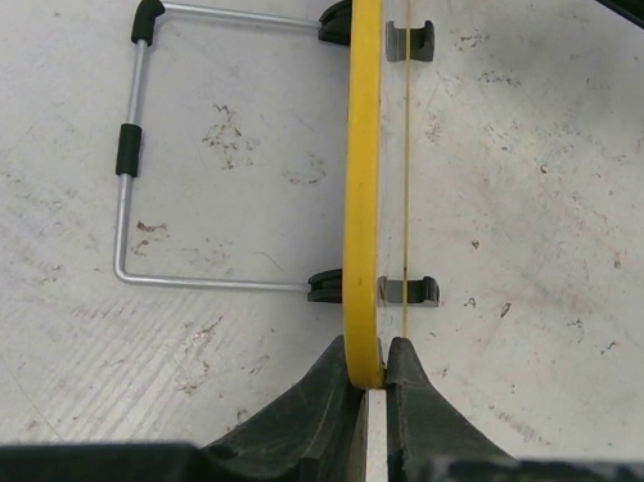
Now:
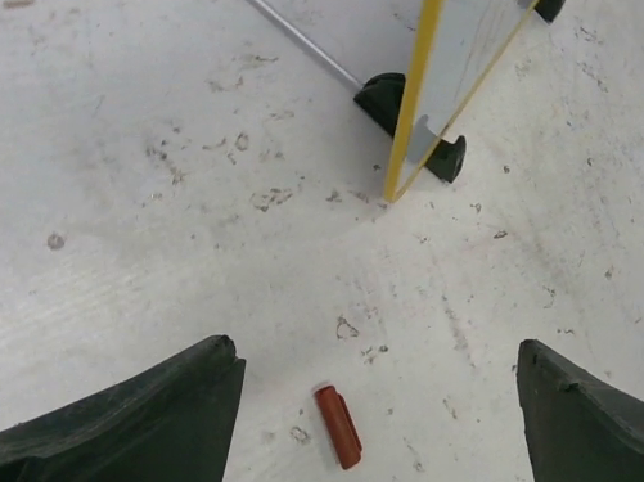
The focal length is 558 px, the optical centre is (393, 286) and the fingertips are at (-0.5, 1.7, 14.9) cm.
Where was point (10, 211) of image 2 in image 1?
out of view
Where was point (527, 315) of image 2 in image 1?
[567, 363]
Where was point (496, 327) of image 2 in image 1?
[549, 391]
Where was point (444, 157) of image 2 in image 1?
[420, 297]
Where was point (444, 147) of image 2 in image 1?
[413, 284]
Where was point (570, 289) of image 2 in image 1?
[591, 307]
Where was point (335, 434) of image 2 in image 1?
out of view
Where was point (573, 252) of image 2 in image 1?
[576, 269]
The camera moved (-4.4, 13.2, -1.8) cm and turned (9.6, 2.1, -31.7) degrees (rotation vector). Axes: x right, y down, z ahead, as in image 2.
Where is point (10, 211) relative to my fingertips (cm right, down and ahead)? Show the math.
Match in image 1: out of view, so can't triangulate
Estimated depth ~ 23.7 cm
Right of the camera ~ -16.5 cm
Down from the camera ~ -3.2 cm
Offset = (right, down, depth) - fingertips = (-16.5, -3.2, 23.7) - (-0.5, 1.7, 14.9) = (-16.0, -4.9, 8.8) cm
Would closing now pinch that exact spot? no
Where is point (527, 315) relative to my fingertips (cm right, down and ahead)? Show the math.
Match in image 1: (567, 363)
Lens distortion: small
Without the rotation = (567, 363) rotated by (-9.6, -2.1, 31.7) degrees = (459, 535)
Disparity in y = 535 - 315 = 220 px
Pixels from centre = 535 - 286 = 249 px
Depth = (focal length * move down - pixels from centre * move ahead) / disparity = (558 * 13.2 - 249 * (-1.8)) / 220 = (7365.6 - (-448.2)) / 220 = 7813.8 / 220 = 35.5 cm
Right of the camera = (x - centre x) * depth / focal length = (527 - 393) * 35.5 / 558 = 8.5 cm
Down from the camera = (y - centre y) * depth / focal length = (315 - 286) * 35.5 / 558 = 1.8 cm
Offset = (right, down, depth) - fingertips = (8.5, 1.8, 35.5) - (-0.5, 1.7, 14.9) = (9.0, 0.1, 20.6) cm
Would closing now pinch that exact spot? no
